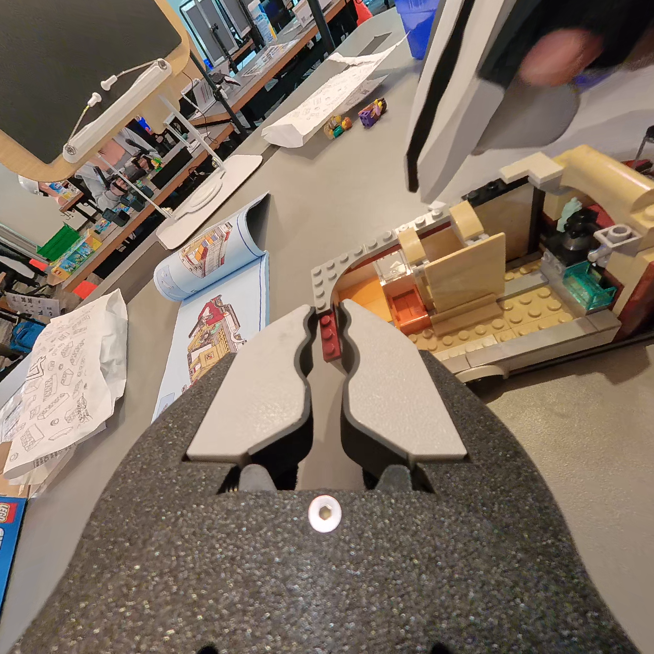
* **pixel column 77, row 73 z distance from camera:** 0.391 m
* **depth reading for pixel column 278, row 338:** 0.102 m
* **pixel column 183, row 298–pixel column 492, row 146 distance:** 0.319 m
* **distance camera to pixel column 133, row 131:** 1.600 m
* **closer to camera (pixel column 454, row 38 vs pixel column 164, row 191):** pixel column 454, row 38
* **foreground pick, pixel column 492, row 146 vs pixel column 183, row 298:** pixel column 492, row 146
* **3D dist pixel column 77, row 73 to pixel column 278, row 338:** 0.576 m
